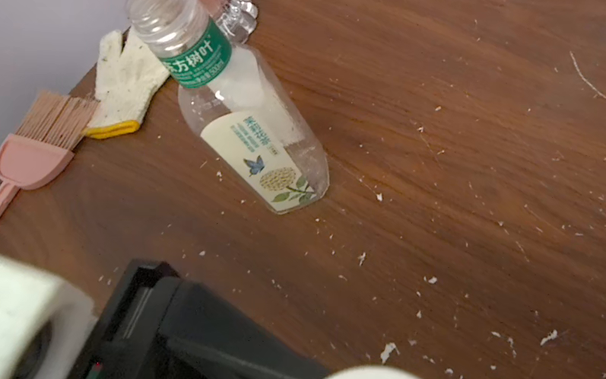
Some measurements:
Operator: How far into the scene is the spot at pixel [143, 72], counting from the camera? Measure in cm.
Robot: 61.6 cm.
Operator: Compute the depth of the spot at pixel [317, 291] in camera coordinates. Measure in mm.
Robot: 402 mm.
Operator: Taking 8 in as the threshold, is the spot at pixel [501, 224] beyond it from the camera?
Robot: Yes.
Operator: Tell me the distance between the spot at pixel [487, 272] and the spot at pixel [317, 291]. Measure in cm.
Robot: 12.8 cm.
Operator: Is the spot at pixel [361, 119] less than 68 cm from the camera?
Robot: Yes.
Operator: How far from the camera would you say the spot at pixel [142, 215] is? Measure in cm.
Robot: 51.7 cm.
